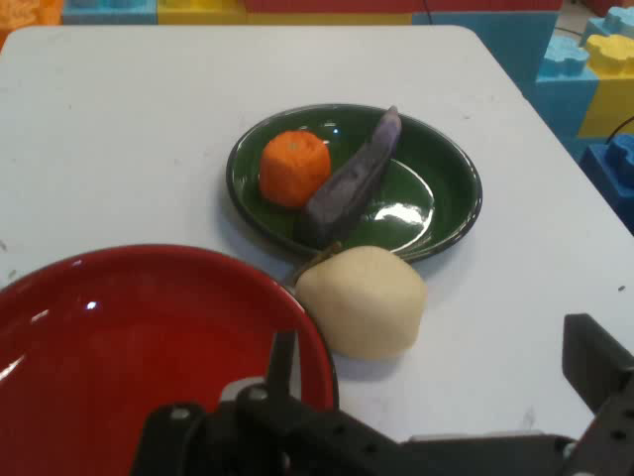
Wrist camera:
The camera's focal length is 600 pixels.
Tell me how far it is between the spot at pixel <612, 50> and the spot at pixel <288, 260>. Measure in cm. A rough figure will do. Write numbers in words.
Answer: one hundred twelve centimetres
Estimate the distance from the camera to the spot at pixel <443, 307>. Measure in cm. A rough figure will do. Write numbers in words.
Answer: forty-six centimetres
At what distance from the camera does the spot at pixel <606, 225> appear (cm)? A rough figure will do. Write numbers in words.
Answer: fifty-five centimetres
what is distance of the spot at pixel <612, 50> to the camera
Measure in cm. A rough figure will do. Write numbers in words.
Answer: one hundred twenty-nine centimetres
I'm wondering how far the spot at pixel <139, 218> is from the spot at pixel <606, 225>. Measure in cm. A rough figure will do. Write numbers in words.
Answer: forty-two centimetres
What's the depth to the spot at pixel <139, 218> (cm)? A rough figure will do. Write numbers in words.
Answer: fifty-one centimetres
